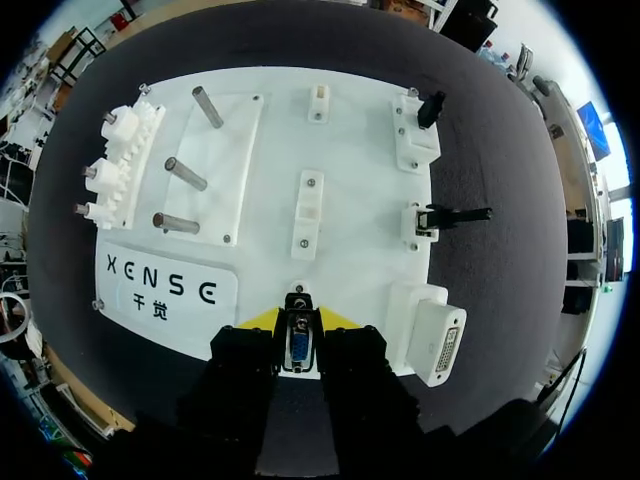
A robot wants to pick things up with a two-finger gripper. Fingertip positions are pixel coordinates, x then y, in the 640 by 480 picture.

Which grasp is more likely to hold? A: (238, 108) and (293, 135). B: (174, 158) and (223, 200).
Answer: B

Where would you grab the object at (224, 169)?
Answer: [[160, 151], [270, 103]]

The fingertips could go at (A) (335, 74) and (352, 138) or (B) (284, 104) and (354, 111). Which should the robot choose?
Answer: B

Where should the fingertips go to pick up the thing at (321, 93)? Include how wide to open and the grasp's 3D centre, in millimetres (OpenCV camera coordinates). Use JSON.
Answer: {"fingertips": [[296, 101], [343, 106]], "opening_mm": 37, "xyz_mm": [9, -101, 143]}

